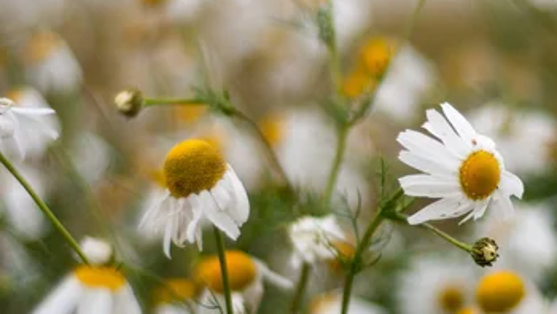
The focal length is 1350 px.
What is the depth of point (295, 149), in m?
0.409
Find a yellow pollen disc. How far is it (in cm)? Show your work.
Position in the image: (193, 168)
Endpoints: (166, 184), (218, 153)
Apparent size = sqrt((218 - 166)^2 + (184 - 153)^2) = 61 px
Actual size ≈ 1.2 cm
Depth = focal length * actual size / apparent size = 1350 * 1.2 / 61 = 26.6 cm
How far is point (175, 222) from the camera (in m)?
0.258
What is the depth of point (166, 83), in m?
0.478
